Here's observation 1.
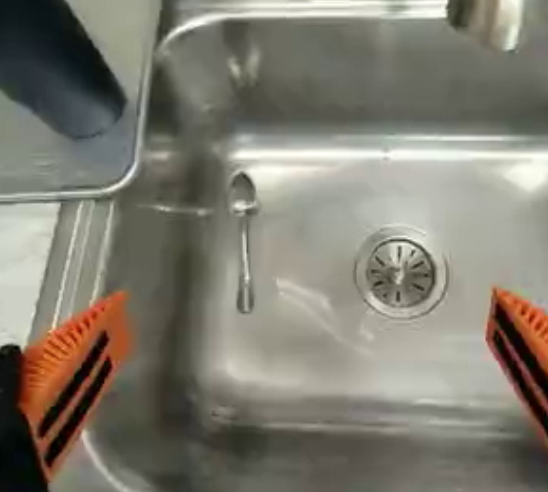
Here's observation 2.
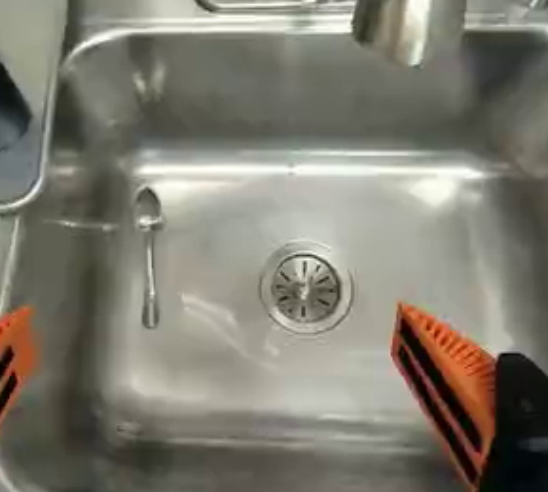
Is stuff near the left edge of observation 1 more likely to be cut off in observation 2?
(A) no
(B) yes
(B)
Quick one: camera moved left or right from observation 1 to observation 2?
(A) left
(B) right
(B)
